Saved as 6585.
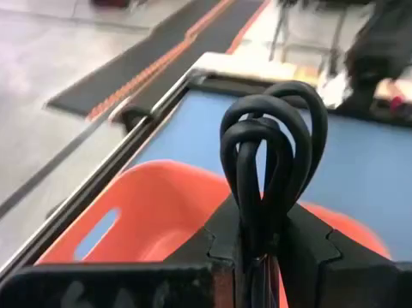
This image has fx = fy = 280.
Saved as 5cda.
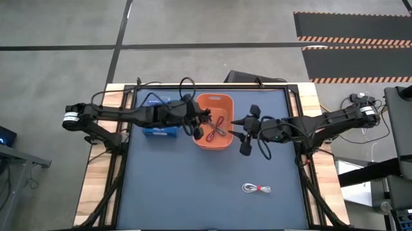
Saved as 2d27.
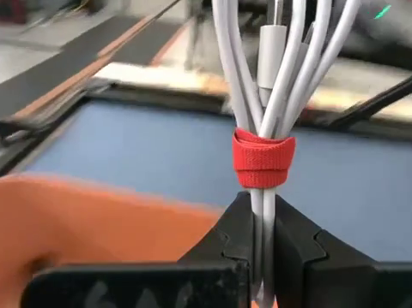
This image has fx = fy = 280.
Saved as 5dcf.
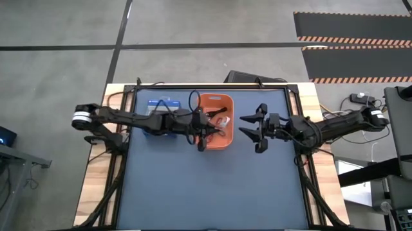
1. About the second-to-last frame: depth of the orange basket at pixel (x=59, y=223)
10.9 in
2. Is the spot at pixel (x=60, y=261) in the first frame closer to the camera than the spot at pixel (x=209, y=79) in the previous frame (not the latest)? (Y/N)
Y
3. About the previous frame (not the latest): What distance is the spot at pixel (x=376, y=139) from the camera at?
20.2 in
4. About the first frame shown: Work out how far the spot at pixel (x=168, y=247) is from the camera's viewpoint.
14.7 in
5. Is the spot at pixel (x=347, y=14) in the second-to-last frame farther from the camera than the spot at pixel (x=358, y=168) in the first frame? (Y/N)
N
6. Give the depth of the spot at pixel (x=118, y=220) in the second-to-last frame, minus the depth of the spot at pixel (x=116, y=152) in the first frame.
-9.3 in
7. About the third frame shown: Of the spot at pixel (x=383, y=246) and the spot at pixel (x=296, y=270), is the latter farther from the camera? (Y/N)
N
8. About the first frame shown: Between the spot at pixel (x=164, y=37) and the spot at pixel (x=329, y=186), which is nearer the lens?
the spot at pixel (x=329, y=186)
